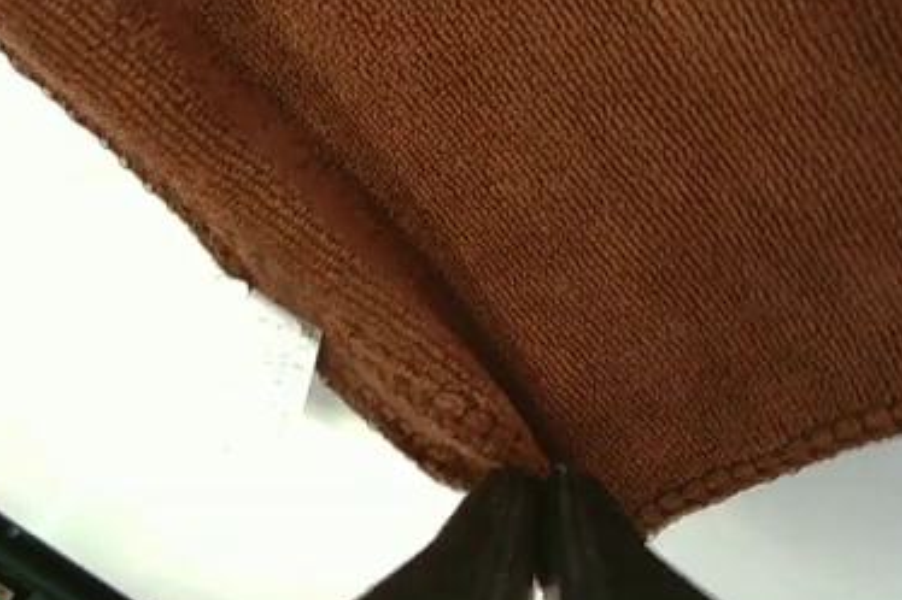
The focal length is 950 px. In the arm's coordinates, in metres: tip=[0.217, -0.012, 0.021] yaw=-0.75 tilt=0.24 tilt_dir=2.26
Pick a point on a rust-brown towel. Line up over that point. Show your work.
Rust-brown towel: pixel (688, 143)
Where the gripper would land: (532, 448)
Error right in the image ≈ 0.017 m
Error up in the image ≈ 0.054 m
Image right, in the arm's axes = (cos(yaw), sin(yaw)) = (cos(-0.75), sin(-0.75)) = (0.732, -0.682)
Image up, in the arm's axes = (-sin(yaw), cos(yaw)) = (0.682, 0.732)
Move = error right × image right + error up × image up = 0.017 × (0.732, -0.682) + 0.054 × (0.682, 0.732) = (0.049, 0.028) m
New position = tip + move = (0.217, -0.012) + (0.049, 0.028) = (0.266, 0.016) m
Distance to move = √(0.049² + 0.028²) = 0.056 m
Already lined up (within 0.02 m)? 0.056 ≥ 0.02, so no
